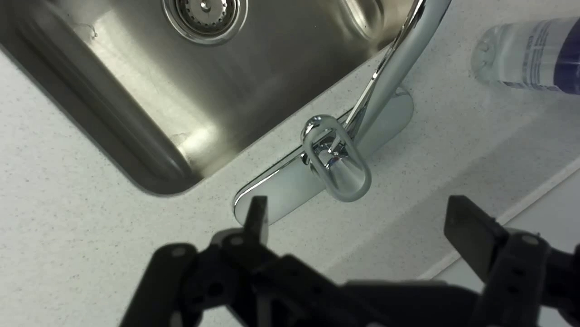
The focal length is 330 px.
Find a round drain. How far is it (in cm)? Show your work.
Pixel: (206, 21)
Opposite edges: (170, 22), (243, 22)
Span in pixels = 243 - 170 = 73 px
True span ~ 10.2 cm
Distance from the camera = focal length * true span / span in pixels = 330 * 10.2 / 73 = 46.1 cm
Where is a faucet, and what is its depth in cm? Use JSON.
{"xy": [341, 141], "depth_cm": 27.2}
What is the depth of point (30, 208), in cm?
33.9
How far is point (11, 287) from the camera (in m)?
0.358
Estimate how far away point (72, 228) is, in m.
0.355
